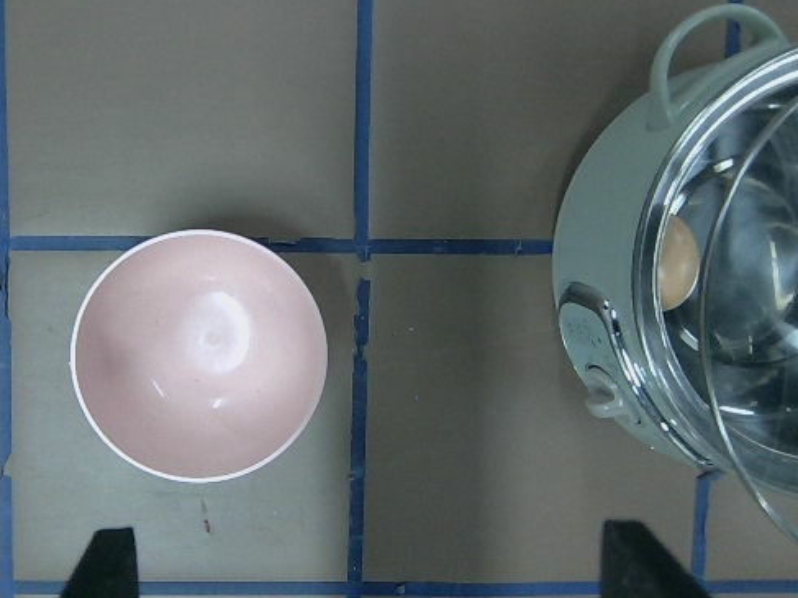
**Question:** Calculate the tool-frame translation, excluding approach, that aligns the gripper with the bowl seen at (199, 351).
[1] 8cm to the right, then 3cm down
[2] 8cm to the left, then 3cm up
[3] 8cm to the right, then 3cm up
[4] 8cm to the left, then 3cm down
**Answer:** 4

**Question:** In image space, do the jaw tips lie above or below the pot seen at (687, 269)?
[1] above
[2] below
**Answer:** 2

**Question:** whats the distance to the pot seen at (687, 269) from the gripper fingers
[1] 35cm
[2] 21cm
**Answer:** 1

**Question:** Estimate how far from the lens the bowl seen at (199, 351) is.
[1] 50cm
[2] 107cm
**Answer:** 1

